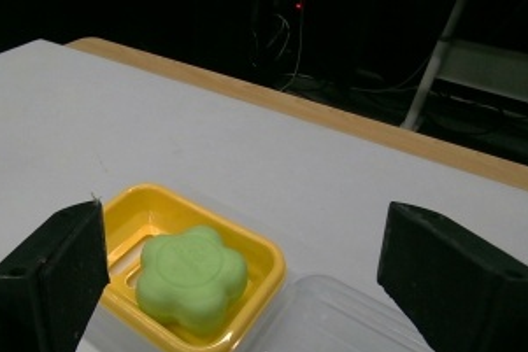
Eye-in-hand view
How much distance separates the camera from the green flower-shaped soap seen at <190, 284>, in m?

approximately 0.206 m

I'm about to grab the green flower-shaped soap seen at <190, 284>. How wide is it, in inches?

approximately 2.4 in

